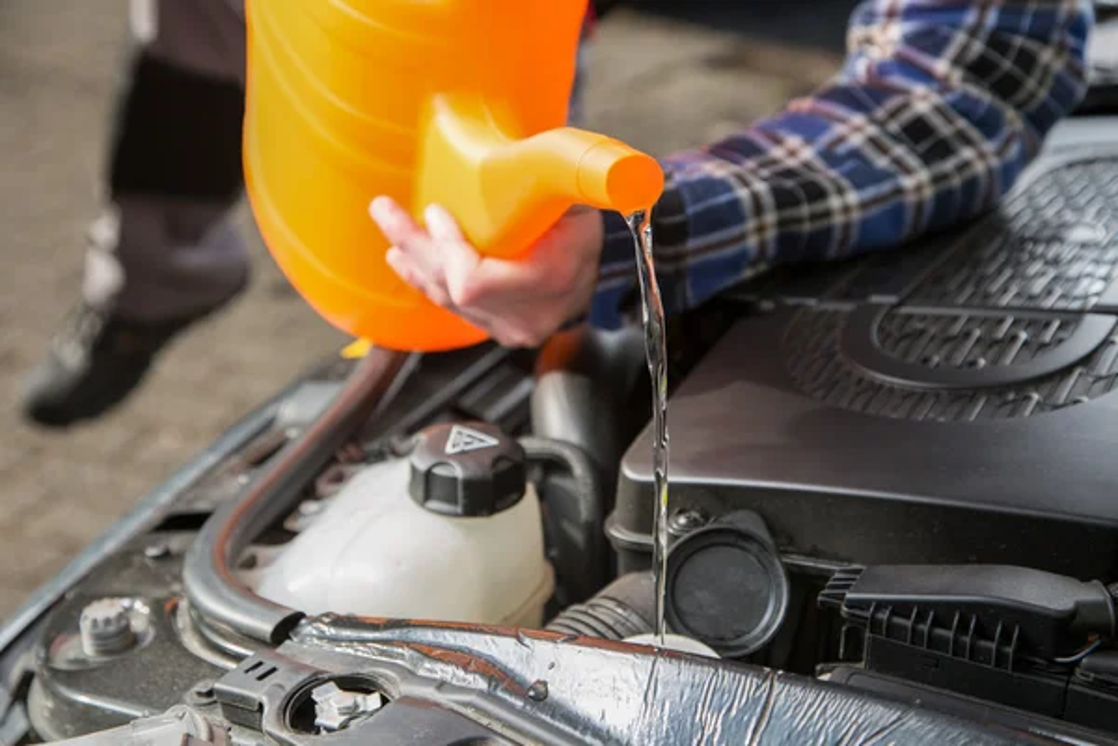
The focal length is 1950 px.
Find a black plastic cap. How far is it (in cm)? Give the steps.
Pixel: (727, 586)
Edges: (727, 515), (727, 657)
Apparent span = 657 - 515 = 142 px
Physical span ≈ 7.4 cm
Distance from the camera = focal length * physical span / apparent span = 1950 * 7.4 / 142 = 101.6 cm
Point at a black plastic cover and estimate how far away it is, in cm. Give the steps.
Pixel: (981, 603)
Edges: (828, 584), (1111, 618)
Apparent span = sqrt((1111 - 828)^2 + (618 - 584)^2) = 285 px
Physical span ≈ 13.3 cm
Distance from the camera = focal length * physical span / apparent span = 1950 * 13.3 / 285 = 91.0 cm
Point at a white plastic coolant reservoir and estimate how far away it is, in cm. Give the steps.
Pixel: (425, 539)
Edges: (261, 577), (537, 513)
Apparent span = sqrt((537 - 261)^2 + (577 - 513)^2) = 283 px
Physical span ≈ 15.5 cm
Distance from the camera = focal length * physical span / apparent span = 1950 * 15.5 / 283 = 106.8 cm
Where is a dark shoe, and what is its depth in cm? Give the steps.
Pixel: (94, 364)
Edges: (25, 411), (222, 304)
Apparent span = sqrt((222 - 25)^2 + (411 - 304)^2) = 224 px
Physical span ≈ 24.8 cm
Distance from the camera = focal length * physical span / apparent span = 1950 * 24.8 / 224 = 215.9 cm
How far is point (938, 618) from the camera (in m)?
0.920
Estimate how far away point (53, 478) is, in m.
2.188
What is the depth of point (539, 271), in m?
1.116
